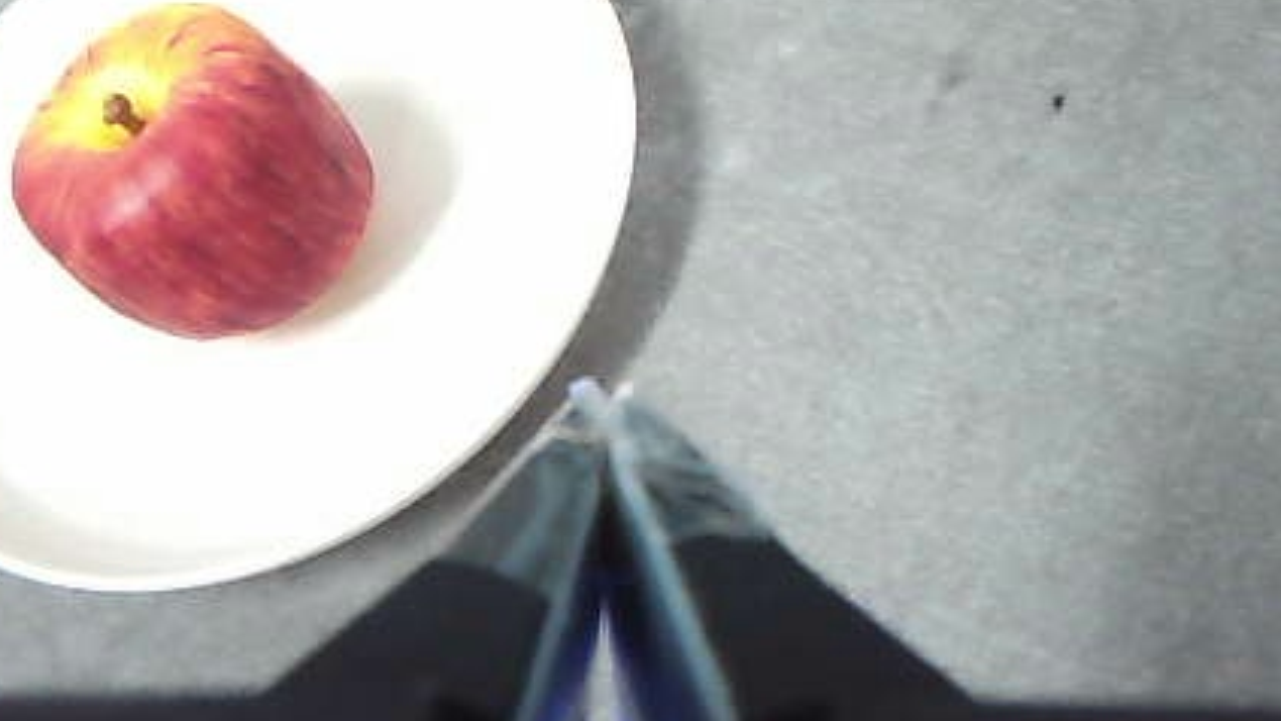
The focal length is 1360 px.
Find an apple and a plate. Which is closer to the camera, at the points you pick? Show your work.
Apple: at (192, 171), depth ≈ 27.9 cm
Plate: at (83, 446), depth ≈ 31.5 cm
Depths: 27.9 < 31.5
Closer: apple
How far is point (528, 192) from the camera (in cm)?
32.3
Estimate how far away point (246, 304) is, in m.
0.300
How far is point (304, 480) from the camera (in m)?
0.298
